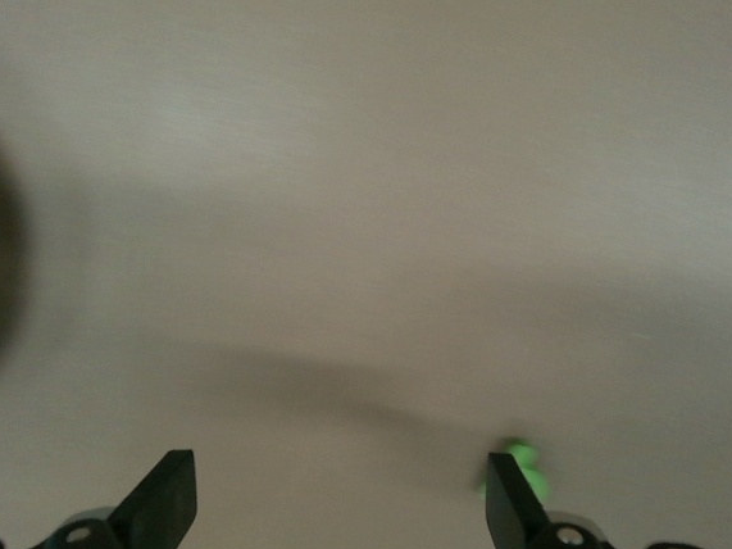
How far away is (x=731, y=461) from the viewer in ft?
0.722

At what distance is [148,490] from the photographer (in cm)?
12.3

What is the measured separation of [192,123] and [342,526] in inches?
8.17

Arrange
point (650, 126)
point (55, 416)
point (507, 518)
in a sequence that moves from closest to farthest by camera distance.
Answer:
point (507, 518)
point (650, 126)
point (55, 416)

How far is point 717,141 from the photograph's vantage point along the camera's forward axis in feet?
0.675

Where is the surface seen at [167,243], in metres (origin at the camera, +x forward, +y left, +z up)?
(0.237, 0.094, 0.015)

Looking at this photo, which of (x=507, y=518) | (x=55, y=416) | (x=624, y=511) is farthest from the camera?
(x=55, y=416)

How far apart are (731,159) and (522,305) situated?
4.11 inches

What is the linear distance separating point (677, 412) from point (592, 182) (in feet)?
0.365

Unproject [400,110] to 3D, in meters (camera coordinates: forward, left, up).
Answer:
(0.218, -0.015, 0.071)

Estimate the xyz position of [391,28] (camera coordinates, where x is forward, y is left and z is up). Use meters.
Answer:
(0.215, -0.011, 0.105)

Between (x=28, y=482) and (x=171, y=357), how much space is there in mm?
112

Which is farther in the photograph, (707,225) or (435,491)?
(435,491)

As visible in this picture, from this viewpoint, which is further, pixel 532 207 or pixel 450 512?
pixel 450 512

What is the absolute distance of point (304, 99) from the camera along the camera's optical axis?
0.222 m

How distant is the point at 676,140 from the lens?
0.681 ft

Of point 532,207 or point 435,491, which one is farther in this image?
point 435,491

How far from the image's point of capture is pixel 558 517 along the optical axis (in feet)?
0.762

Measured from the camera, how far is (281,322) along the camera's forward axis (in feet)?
0.774

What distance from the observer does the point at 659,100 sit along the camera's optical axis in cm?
20.6

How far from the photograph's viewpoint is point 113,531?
0.354 feet

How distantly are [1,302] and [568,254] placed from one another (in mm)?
276

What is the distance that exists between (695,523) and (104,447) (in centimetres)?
29.3
